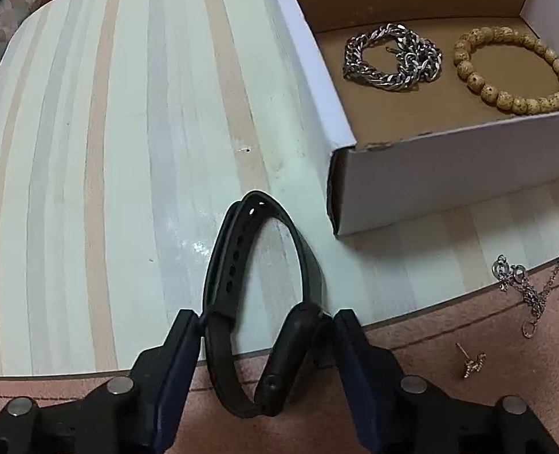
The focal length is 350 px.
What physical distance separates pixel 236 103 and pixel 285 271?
0.089m

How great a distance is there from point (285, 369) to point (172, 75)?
0.544ft

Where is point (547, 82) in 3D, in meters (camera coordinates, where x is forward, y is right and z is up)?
(0.150, 0.160, 0.085)

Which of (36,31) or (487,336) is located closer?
(487,336)

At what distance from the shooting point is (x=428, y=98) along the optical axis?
0.510 ft

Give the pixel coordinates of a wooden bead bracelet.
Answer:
(515, 70)

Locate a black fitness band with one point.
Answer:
(257, 296)

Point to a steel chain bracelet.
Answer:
(392, 64)

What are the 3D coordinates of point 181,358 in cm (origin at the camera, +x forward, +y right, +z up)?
(9.6, -2.9, -3.9)

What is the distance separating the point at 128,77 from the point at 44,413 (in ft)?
0.623

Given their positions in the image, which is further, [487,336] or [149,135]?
[149,135]

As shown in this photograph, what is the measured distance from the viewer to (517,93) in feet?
0.494

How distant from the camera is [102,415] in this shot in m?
0.063

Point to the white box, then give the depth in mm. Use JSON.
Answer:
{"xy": [480, 176], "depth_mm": 106}

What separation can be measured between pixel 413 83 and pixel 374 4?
2.02 inches

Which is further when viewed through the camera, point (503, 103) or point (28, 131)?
point (28, 131)

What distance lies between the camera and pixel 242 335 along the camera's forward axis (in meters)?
0.135

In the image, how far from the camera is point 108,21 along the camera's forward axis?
0.703ft

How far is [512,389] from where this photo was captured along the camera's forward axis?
11.2 cm

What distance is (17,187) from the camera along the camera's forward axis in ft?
0.577

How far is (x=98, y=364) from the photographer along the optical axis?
0.137 metres
